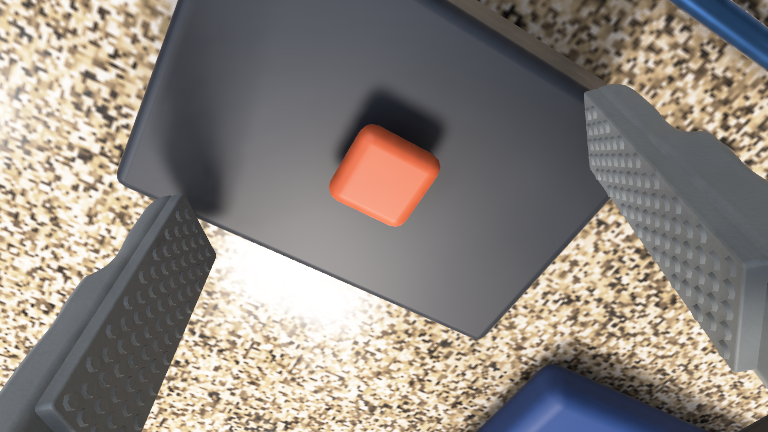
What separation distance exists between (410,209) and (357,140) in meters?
0.024

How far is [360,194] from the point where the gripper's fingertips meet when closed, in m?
0.007

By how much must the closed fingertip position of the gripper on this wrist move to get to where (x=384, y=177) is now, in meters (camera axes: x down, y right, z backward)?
(-0.001, 0.000, 0.002)

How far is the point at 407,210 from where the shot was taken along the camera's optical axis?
14.9 centimetres

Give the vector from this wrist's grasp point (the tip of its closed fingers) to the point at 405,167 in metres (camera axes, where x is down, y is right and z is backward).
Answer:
(-0.003, 0.005, 0.004)

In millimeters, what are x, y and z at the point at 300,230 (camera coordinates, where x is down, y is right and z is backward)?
(4, -25, -166)

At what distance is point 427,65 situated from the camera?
14.0 cm

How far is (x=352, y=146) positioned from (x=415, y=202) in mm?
23

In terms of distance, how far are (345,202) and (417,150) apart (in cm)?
2.4

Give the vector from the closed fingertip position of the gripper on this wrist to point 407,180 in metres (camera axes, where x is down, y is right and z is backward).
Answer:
(0.000, 0.006, 0.002)

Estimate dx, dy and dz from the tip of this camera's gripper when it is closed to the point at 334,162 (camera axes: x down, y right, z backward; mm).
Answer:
(-6, -14, -8)

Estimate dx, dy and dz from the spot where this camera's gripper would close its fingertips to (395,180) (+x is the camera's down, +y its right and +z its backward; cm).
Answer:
(0.0, 0.3, 0.2)

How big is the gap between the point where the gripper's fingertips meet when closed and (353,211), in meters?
0.021

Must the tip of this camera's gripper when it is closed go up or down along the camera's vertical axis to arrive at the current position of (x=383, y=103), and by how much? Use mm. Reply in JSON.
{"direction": "up", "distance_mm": 20}

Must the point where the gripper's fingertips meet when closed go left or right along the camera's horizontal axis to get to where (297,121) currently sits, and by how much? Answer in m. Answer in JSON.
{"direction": "left", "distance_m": 0.023}

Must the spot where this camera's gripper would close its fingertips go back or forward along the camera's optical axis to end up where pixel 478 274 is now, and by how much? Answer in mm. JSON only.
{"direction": "forward", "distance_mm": 30}

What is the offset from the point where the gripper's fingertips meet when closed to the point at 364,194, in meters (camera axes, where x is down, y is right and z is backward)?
(0.004, -0.005, 0.000)

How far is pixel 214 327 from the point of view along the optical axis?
254 millimetres

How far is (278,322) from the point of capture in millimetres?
253

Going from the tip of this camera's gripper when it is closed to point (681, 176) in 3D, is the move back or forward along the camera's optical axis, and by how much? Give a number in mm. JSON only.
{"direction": "back", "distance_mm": 51}
